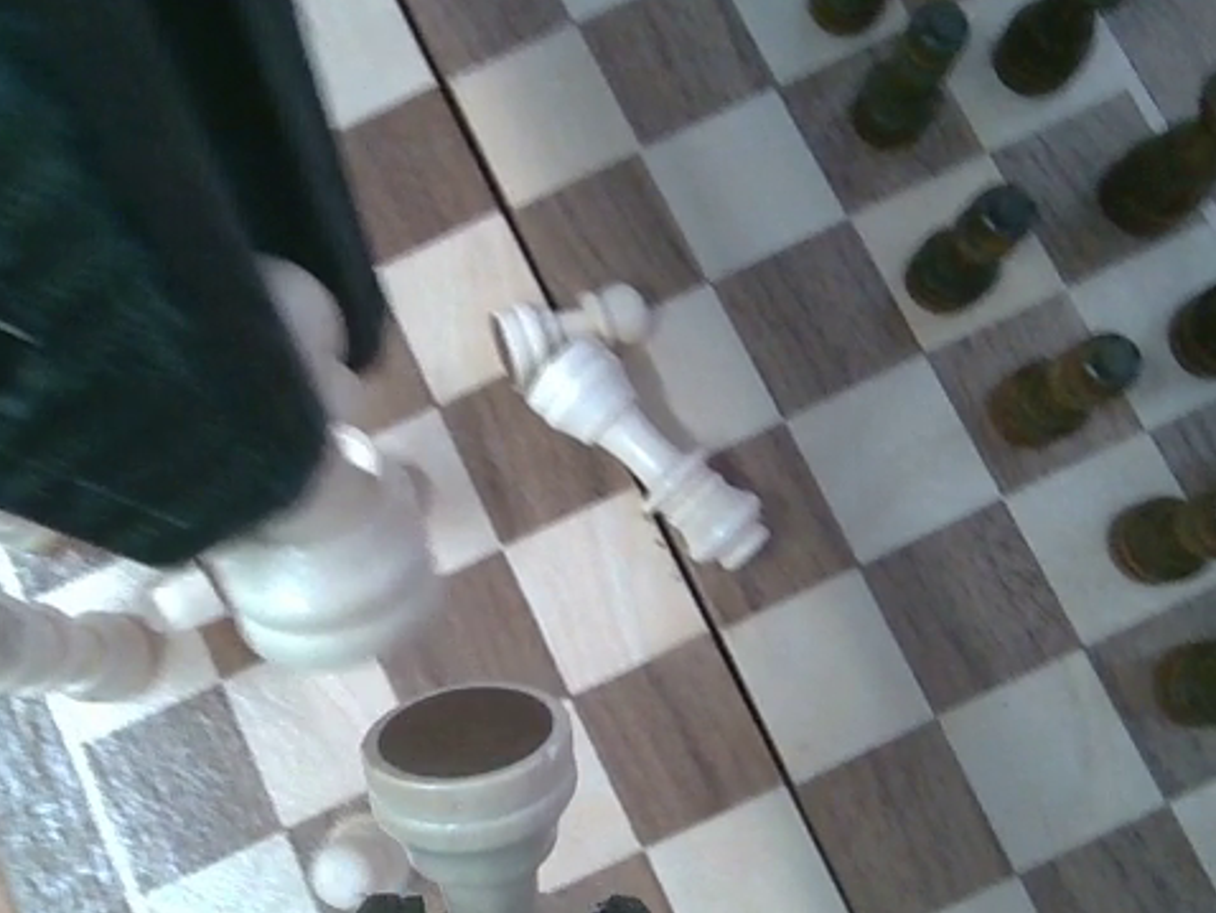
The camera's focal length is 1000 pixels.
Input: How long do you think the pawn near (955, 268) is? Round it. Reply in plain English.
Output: Measured end to end, the pawn near (955, 268) is approximately 1 in.
